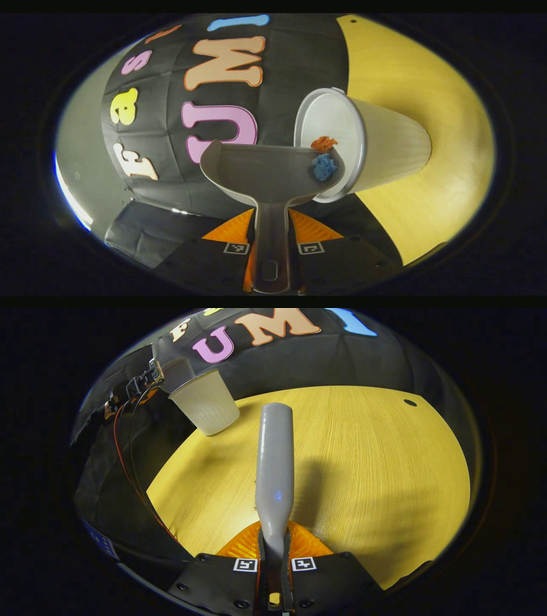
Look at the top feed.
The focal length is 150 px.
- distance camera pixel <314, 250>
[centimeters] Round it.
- 6 cm from the camera.
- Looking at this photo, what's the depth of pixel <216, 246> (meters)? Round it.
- Close to 0.06 m.
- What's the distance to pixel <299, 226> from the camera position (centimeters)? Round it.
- Around 10 cm.
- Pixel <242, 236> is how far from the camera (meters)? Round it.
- That's 0.08 m.
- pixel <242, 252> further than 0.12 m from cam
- No
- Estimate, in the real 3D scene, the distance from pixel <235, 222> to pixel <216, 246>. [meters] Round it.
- I'd say 0.04 m.
